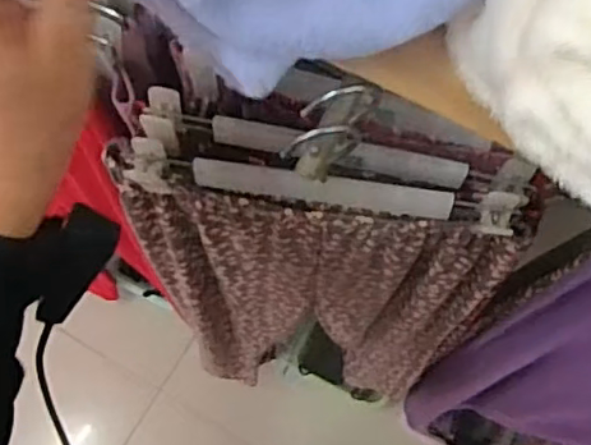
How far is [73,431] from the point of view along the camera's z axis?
1.507m

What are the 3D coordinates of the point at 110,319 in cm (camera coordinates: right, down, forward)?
(-37.9, 20.1, 153.8)

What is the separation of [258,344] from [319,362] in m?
0.408

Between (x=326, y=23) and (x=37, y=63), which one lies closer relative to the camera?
(x=37, y=63)

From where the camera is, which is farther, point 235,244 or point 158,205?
point 235,244

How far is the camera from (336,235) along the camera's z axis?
2.155 ft

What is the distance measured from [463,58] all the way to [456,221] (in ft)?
0.536

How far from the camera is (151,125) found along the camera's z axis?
58.6cm

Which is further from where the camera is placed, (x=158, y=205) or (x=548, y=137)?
(x=158, y=205)

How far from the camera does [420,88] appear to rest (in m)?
0.487

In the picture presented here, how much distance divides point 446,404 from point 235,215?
0.816m

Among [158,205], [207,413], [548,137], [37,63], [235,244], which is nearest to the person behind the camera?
[37,63]

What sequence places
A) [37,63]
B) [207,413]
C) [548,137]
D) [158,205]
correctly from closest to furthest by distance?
[37,63]
[548,137]
[158,205]
[207,413]

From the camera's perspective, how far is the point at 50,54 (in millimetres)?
370

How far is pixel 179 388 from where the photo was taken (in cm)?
156.8

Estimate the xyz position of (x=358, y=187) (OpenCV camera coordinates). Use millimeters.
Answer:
(47, -25, 561)

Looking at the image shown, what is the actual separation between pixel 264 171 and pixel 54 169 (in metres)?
0.208

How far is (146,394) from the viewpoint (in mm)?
1554

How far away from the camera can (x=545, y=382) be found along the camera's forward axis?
115.2 centimetres

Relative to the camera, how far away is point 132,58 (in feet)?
2.068

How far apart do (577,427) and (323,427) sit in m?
0.593

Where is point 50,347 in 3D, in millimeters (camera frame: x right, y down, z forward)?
(-484, 249, 1480)

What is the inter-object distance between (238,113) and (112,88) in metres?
0.109
